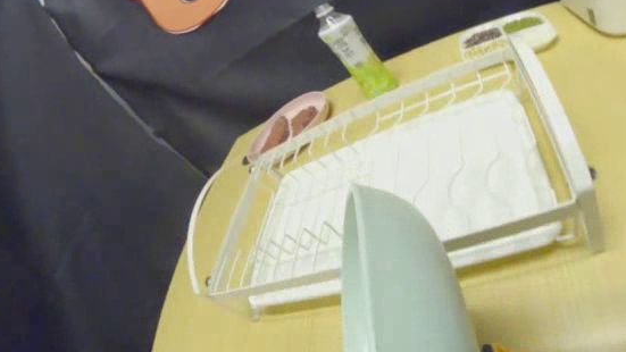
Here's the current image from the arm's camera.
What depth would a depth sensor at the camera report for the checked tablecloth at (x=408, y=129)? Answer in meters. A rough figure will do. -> The camera can't see the checked tablecloth from here.
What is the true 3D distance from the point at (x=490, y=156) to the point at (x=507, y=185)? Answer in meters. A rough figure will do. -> 0.06 m
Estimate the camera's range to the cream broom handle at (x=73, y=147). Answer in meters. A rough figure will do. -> I can't answer that: there isn't a cream broom handle in the photo.
